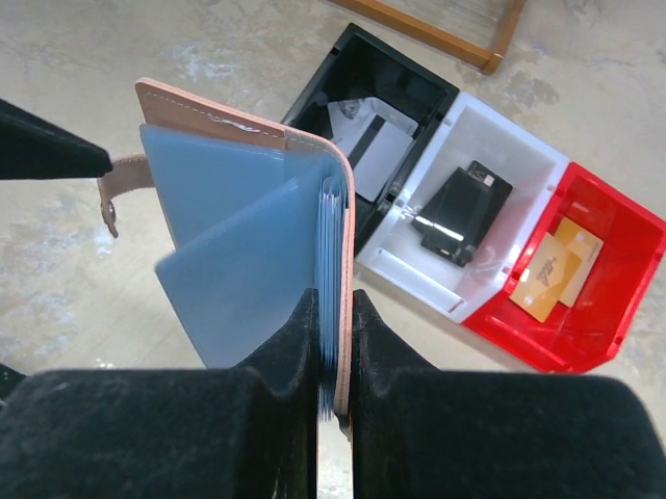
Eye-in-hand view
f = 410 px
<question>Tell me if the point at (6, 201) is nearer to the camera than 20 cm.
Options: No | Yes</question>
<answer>No</answer>
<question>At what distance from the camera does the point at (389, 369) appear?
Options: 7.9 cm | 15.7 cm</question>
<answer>7.9 cm</answer>
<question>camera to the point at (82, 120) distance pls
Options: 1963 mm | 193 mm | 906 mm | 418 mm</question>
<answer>418 mm</answer>
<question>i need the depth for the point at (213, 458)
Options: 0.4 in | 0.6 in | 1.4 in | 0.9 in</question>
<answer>1.4 in</answer>
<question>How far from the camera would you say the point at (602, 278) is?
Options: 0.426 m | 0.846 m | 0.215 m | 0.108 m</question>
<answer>0.426 m</answer>
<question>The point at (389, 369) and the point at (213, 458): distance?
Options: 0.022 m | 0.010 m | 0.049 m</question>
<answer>0.049 m</answer>
